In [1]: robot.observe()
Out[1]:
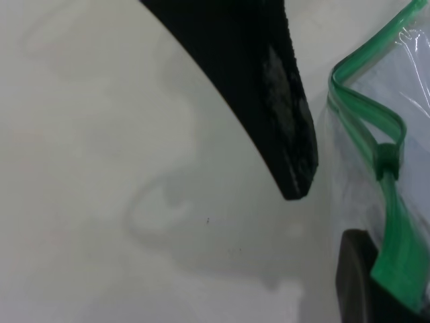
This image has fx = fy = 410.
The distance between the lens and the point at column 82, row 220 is 29.9 cm.
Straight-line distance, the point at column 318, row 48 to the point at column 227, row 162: 12.5 cm.
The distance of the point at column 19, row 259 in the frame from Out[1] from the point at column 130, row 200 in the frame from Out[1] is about 8.6 cm.
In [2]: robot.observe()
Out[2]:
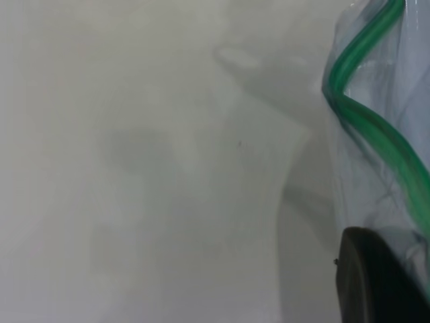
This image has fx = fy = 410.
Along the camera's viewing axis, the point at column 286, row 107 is 33.9 cm out.
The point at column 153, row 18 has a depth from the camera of 40.0 cm.
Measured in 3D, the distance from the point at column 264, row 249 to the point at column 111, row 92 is 18.9 cm.
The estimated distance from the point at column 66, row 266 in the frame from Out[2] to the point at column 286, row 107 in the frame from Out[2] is 20.5 cm.
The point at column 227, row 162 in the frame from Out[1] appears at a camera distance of 30.4 cm.
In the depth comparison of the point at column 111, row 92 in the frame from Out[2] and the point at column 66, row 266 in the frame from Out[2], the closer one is the point at column 66, row 266 in the frame from Out[2].
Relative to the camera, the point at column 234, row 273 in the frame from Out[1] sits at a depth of 26.8 cm.
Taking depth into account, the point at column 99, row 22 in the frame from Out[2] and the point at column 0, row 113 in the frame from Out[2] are 12.8 cm apart.
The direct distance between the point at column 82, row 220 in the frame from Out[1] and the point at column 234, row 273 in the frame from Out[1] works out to 11.7 cm.
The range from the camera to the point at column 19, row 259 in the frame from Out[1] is 29.2 cm.
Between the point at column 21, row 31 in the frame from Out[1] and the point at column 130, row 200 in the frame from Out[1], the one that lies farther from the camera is the point at column 21, row 31 in the frame from Out[1].
